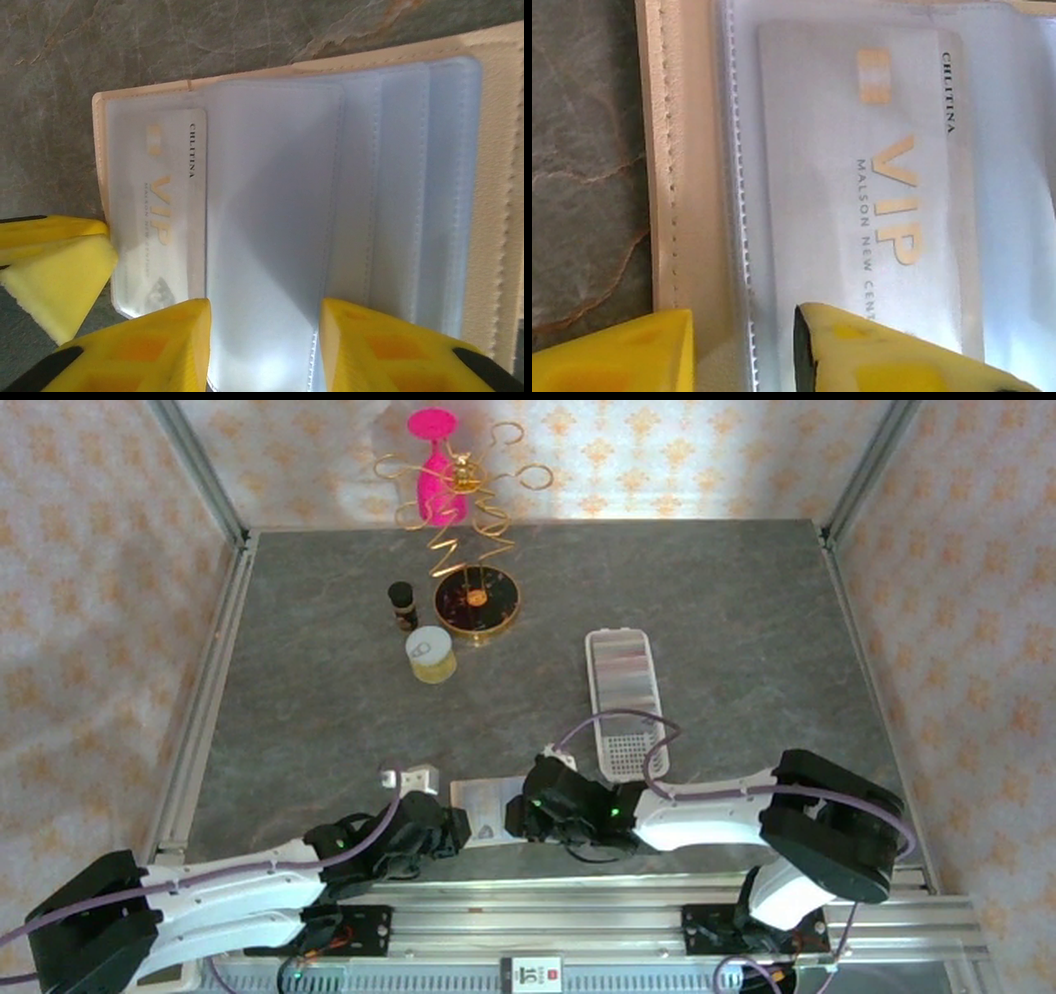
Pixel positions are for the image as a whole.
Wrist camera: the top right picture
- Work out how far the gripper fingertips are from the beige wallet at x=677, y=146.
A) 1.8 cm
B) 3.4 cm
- B) 3.4 cm
